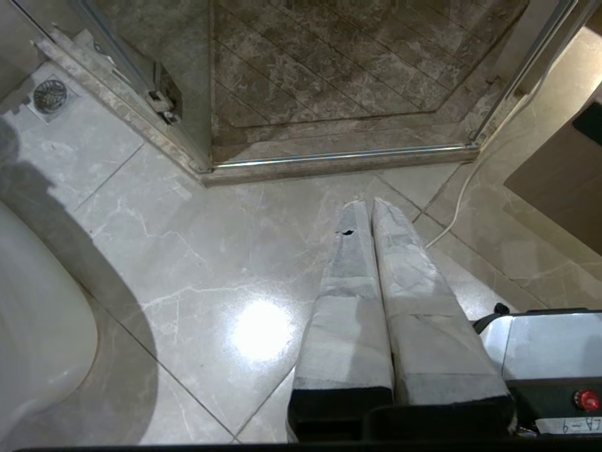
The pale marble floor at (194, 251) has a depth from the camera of 90.7 centimeters.
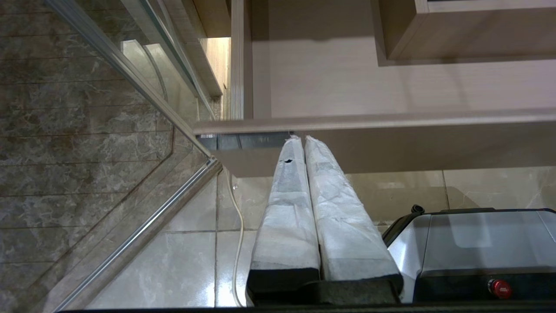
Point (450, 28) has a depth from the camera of 42.8 centimeters.
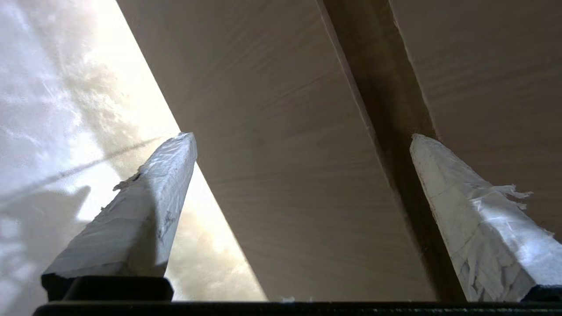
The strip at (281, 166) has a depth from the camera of 23.1 centimeters.
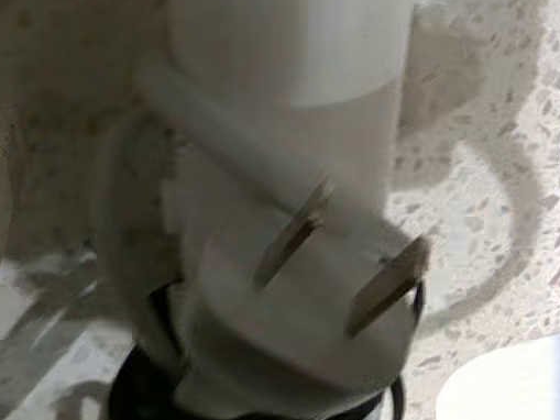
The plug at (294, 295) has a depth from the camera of 10.0 centimeters.
